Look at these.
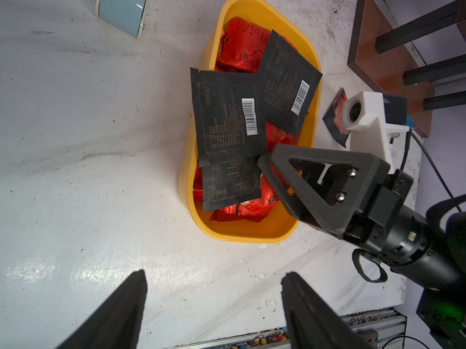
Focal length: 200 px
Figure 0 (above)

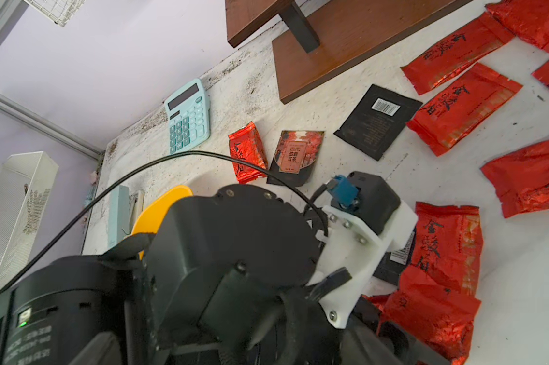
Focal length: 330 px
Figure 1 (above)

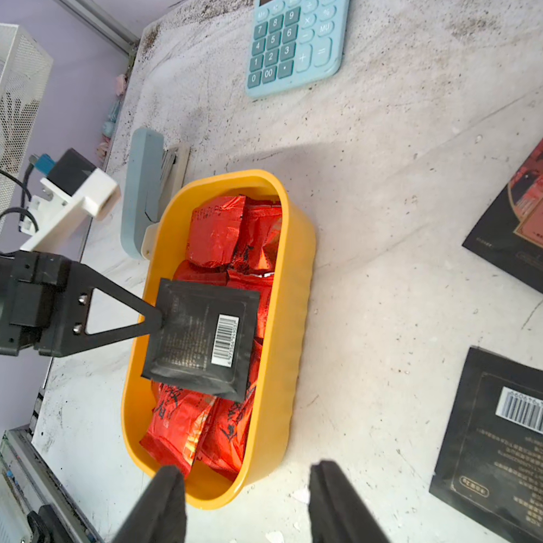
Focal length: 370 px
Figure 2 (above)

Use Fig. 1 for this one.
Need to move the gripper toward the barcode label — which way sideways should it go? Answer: right
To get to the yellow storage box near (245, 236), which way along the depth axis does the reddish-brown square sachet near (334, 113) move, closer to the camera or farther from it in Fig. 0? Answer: closer
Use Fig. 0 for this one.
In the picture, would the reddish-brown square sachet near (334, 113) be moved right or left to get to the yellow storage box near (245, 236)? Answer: left
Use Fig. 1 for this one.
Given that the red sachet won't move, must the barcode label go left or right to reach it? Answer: right
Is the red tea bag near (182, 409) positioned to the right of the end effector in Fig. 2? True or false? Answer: false
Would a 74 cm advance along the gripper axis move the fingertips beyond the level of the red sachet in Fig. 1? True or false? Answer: true
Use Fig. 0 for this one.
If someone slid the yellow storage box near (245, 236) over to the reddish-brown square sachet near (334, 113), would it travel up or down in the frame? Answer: up
